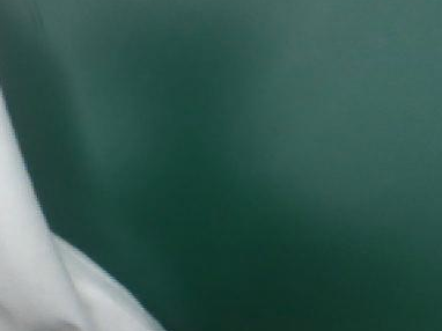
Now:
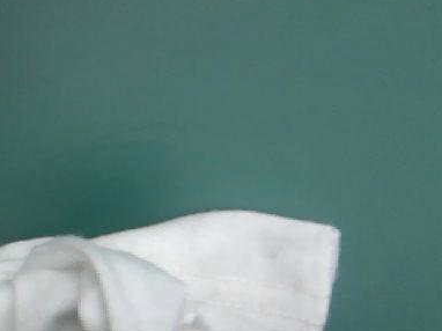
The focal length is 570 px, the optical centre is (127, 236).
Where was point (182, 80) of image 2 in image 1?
out of view
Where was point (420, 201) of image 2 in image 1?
out of view
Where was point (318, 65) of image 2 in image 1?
out of view
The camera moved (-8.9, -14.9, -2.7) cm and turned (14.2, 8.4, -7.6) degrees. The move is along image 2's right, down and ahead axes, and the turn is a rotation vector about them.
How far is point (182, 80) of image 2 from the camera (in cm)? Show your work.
Same point in image 1: out of view, so can't triangulate
Depth by eye ≈ 14.1 cm
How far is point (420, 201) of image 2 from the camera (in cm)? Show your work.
Same point in image 1: out of view, so can't triangulate
Depth by eye ≈ 14.4 cm
